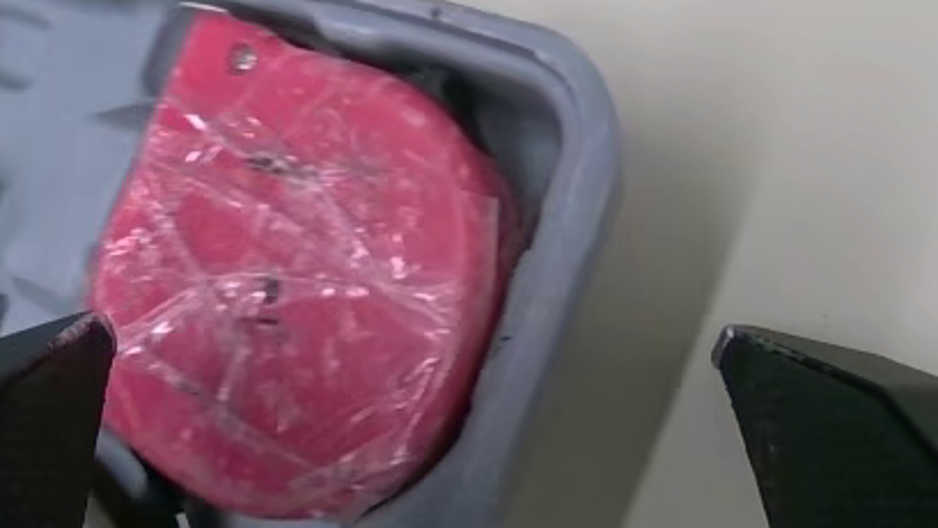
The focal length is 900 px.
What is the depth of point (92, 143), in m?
0.147
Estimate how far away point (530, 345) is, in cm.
9.7
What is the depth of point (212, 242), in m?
0.120
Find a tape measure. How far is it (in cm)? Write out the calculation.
Location: (308, 313)
Opposite edges: (212, 502), (380, 72)
Size in pixels = sqrt((380 - 212)**2 + (502 - 72)**2) = 462 px
Real size ~ 5.9 cm
Depth = focal length * real size / size in pixels = 900 * 5.9 / 462 = 11.5 cm
